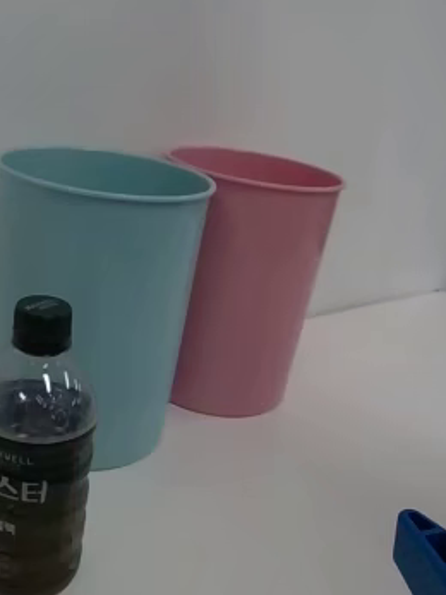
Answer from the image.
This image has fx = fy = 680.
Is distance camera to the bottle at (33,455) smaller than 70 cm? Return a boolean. true
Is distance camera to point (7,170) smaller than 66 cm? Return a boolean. true
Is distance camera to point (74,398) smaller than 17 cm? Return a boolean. false
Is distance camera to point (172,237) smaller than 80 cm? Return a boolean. true
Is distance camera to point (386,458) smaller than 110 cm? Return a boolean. true
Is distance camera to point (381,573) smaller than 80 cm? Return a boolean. true
